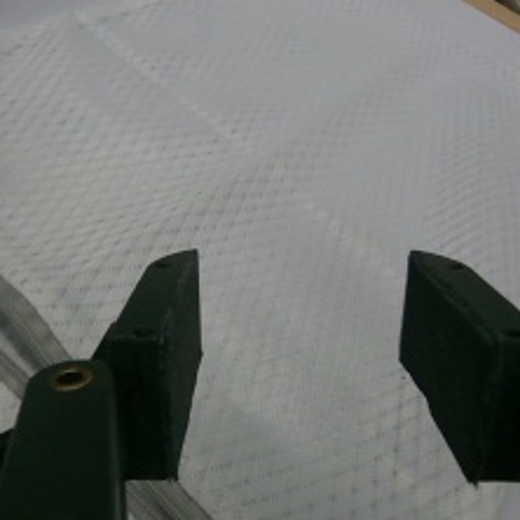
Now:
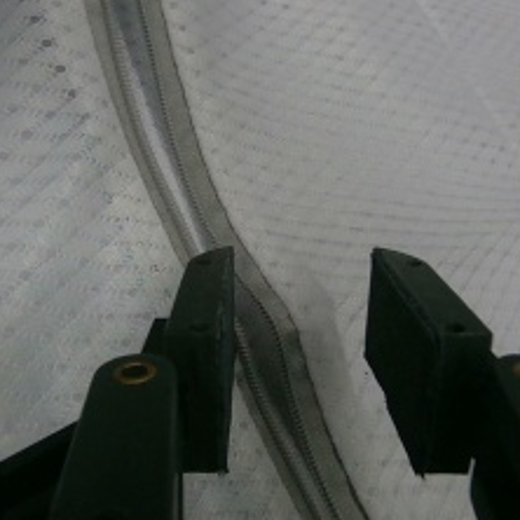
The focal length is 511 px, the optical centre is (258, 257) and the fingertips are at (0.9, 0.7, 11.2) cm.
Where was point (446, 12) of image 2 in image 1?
[155, 61]
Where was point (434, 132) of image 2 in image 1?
[153, 148]
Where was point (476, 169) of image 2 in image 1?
[195, 163]
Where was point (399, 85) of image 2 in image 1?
[116, 124]
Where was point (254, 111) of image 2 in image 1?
out of view
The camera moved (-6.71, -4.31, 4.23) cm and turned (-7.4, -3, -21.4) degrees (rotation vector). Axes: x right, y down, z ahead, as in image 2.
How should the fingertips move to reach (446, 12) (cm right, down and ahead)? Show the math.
In image 1: (155, 61)
Lens distortion: small
Corrected for the turn = (155, 61) rotated by (7.4, 3, 21.4) degrees = (272, -38)
Parallax in x = 272 - 446 = -174 px
Pixels from centre = 272 - 258 = 14 px
Depth = (focal length * move right - pixels from centre * move ahead) / parallax = (511 * (-6.71) - 14 * 4.23) / (-174) = (-3428.81 - 59.22) / (-174) = -3488.03 / (-174) = 20.0 cm
Right of the camera = (x - centre x) * depth / focal length = (446 - 258) * 20.0 / 511 = 7.4 cm
Down from the camera = (y - centre y) * depth / focal length = (12 - 257) * 20.0 / 511 = -9.6 cm
From the fingertips = (right, down, depth) - fingertips = (7.4, -9.6, 20.0) - (0.9, 0.7, 11.2) = (6.5, -10.3, 8.8) cm
If I closed now, would that point be between the fingertips? no
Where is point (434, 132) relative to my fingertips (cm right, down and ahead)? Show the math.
In image 1: (153, 148)
Lens distortion: small
Corrected for the turn = (153, 148) rotated by (7.4, 3, 21.4) degrees = (237, 52)
Parallax in x = 237 - 434 = -197 px
Pixels from centre = 237 - 258 = -21 px
Depth = (focal length * move right - pixels from centre * move ahead) / parallax = (511 * (-6.71) - (-21) * 4.23) / (-197) = (-3428.81 - (-88.83)) / (-197) = -3339.98 / (-197) = 17.0 cm
Right of the camera = (x - centre x) * depth / focal length = (434 - 258) * 17.0 / 511 = 5.9 cm
Down from the camera = (y - centre y) * depth / focal length = (132 - 257) * 17.0 / 511 = -4.2 cm
From the fingertips = (right, down, depth) - fingertips = (5.9, -4.2, 17.0) - (0.9, 0.7, 11.2) = (5.0, -4.9, 5.8) cm
If I closed now, would that point be between the fingertips? no
